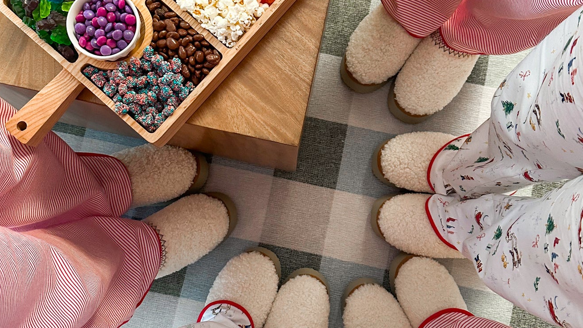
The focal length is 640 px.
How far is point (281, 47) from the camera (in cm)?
84.7
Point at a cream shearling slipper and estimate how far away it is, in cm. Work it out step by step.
Location: (163, 172)
Opposite edges: (127, 170), (207, 173)
Size in pixels = sqrt((207 - 127)^2 + (173 - 170)^2) = 80 px
Actual size: about 14.8 cm
Distance from the camera = focal length * actual size / size in pixels = 640 * 14.8 / 80 = 118.4 cm
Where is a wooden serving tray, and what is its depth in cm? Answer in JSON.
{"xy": [230, 57], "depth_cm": 79.1}
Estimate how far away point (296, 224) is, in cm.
125.4
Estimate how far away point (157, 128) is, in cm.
78.6
